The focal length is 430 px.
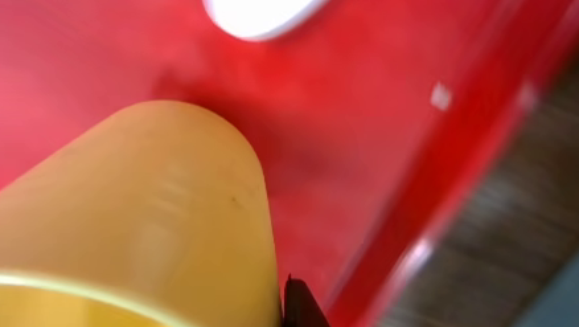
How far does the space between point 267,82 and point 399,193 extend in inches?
2.41

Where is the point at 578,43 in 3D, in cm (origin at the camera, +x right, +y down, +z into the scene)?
(8.6, -3.6, 12.8)

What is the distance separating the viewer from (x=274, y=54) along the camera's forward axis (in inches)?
5.32

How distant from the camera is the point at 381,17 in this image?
0.128 m

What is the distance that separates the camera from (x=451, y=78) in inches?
5.30

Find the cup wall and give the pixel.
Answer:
[122,209]

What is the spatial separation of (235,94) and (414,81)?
58 mm

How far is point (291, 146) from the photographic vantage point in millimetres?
149

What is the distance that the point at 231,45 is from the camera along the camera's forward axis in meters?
0.135

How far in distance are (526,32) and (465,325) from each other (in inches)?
4.75

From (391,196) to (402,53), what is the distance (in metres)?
0.051

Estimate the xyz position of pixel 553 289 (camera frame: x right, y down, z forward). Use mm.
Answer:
(101, 48, 169)

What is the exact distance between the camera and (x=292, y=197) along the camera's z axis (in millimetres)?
160

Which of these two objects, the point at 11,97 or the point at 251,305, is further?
the point at 11,97

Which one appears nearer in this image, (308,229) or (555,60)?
(555,60)

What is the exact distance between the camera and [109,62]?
0.141 metres

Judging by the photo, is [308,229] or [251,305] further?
[308,229]

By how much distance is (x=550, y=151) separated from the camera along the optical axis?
0.145 metres
